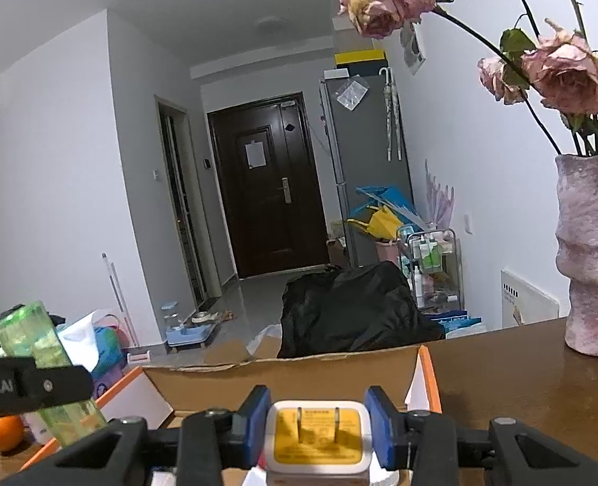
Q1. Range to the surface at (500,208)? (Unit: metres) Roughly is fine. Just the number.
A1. 1.29

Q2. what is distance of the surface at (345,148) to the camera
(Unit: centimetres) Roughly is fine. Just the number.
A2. 288

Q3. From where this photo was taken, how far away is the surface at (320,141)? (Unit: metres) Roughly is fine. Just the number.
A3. 4.56

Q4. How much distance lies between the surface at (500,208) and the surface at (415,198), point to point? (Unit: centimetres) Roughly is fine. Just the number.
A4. 147

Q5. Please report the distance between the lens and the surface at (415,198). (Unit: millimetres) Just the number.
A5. 2745

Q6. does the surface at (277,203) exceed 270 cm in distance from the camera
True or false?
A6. true

